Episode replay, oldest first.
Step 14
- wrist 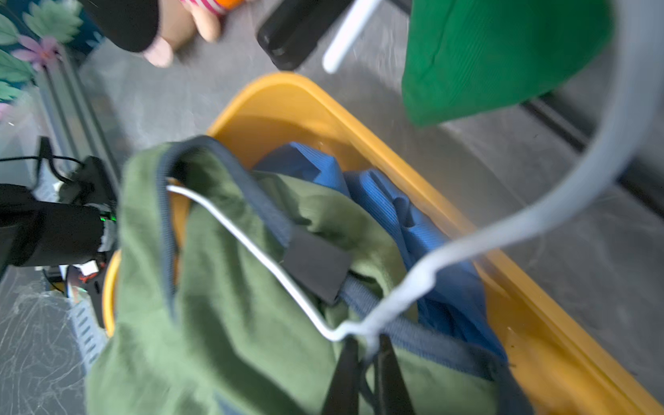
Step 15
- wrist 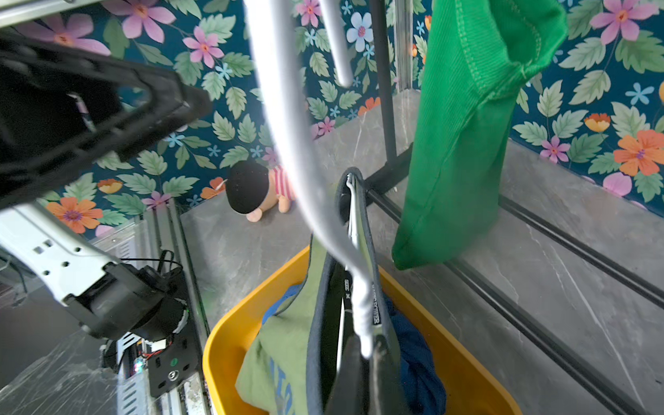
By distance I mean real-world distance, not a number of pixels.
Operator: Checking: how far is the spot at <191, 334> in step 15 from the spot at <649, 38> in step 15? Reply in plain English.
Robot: I'd say 0.819 metres.
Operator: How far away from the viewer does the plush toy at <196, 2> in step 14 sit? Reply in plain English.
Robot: Roughly 0.315 metres.
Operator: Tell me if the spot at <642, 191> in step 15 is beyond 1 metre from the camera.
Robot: no
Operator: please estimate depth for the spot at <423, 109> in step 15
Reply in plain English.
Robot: 0.216 metres.
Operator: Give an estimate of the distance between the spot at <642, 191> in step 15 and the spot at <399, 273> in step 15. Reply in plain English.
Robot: roughly 0.466 metres
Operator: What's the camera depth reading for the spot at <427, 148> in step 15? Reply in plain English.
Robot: Roughly 0.234 metres.
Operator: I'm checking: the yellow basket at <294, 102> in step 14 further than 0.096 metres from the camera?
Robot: yes
